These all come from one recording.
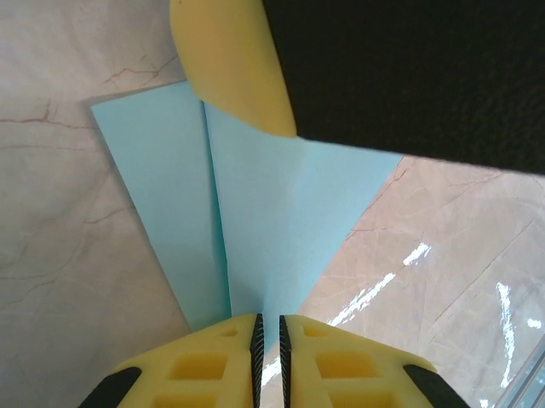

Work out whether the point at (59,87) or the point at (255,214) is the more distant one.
point at (255,214)
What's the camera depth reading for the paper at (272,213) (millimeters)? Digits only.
94
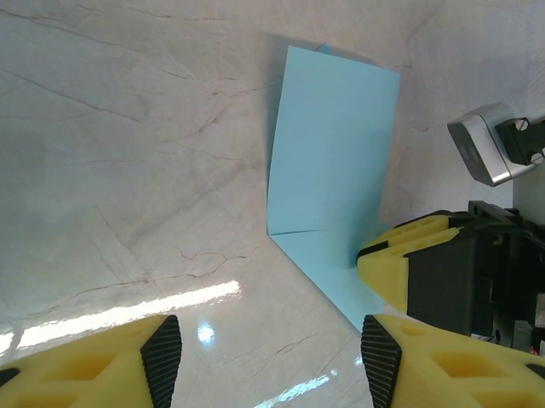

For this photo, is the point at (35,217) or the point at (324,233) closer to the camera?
point at (35,217)
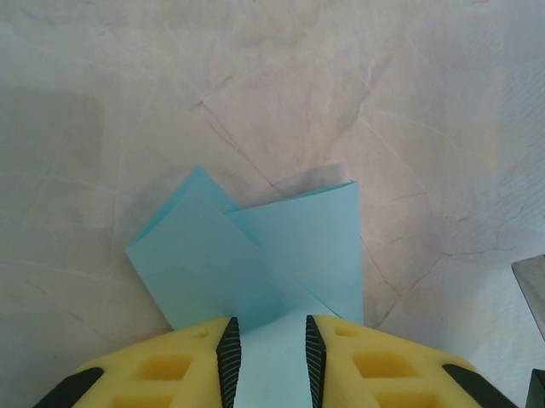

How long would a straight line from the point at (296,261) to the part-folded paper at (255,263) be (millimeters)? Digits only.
16
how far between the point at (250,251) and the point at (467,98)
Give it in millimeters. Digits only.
129
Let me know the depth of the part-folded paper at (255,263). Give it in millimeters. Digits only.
93
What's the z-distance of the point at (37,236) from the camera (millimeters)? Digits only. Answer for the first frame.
66
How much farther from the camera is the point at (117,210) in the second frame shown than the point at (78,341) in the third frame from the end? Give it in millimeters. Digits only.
60
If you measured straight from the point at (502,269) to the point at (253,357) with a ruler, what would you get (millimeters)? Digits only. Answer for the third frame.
184
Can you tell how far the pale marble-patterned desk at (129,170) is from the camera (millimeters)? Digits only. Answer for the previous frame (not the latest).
133
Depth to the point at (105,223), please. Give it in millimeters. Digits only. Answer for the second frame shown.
130
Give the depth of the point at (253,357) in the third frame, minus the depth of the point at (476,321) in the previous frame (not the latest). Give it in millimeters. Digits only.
-82
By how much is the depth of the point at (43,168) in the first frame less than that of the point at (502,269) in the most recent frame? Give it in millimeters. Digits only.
140
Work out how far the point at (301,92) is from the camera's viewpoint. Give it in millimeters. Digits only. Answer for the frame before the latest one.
185
